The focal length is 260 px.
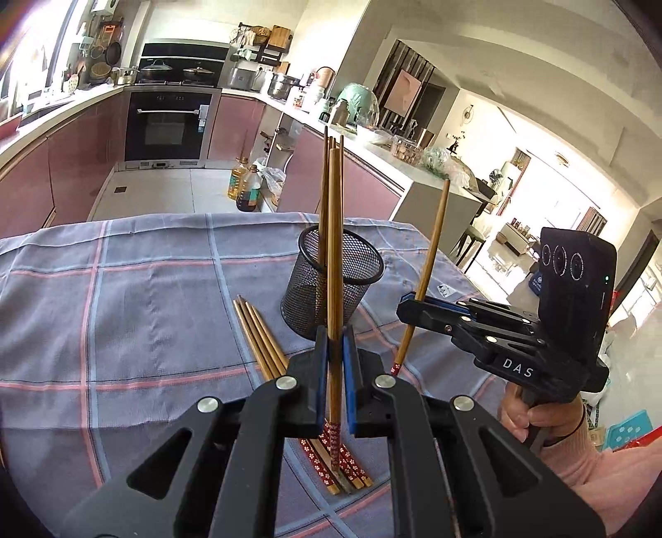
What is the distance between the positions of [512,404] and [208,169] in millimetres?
2584

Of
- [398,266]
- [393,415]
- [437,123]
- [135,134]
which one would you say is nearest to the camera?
[393,415]

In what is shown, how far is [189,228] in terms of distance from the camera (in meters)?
0.319

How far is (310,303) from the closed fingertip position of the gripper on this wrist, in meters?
0.119

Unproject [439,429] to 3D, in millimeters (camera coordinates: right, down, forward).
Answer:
(33, 51, 63)

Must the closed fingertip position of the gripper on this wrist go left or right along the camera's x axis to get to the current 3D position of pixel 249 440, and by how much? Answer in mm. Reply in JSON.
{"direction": "left", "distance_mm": 22}

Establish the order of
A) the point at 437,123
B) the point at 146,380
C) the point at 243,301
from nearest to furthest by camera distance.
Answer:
the point at 146,380
the point at 243,301
the point at 437,123

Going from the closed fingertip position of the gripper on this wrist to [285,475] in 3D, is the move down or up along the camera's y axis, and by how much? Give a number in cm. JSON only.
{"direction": "down", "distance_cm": 13.3}

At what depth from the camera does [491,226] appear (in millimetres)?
4811

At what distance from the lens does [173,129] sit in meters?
1.639

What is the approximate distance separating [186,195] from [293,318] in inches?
72.95

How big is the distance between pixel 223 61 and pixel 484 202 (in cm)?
287.2

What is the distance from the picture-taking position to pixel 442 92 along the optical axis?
3362 mm

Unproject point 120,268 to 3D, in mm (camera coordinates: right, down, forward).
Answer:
(-256, 1, 227)

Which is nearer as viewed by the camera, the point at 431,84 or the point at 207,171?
the point at 207,171

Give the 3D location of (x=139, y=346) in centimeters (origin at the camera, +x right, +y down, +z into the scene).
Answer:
(-18.2, 7.4, 18.1)

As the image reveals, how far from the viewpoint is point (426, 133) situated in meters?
1.137

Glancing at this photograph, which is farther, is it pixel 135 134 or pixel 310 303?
pixel 135 134

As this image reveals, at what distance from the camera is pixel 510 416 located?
0.473 feet

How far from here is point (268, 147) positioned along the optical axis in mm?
1722

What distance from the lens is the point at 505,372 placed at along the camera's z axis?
11.3cm

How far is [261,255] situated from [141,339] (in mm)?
202

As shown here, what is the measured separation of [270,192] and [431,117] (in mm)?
3610

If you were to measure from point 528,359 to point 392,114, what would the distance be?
4.000m

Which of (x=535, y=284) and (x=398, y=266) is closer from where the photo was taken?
(x=398, y=266)

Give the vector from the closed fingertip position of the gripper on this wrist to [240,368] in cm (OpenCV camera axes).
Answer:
(-8.7, 5.9, 8.5)

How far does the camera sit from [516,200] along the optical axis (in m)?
4.891
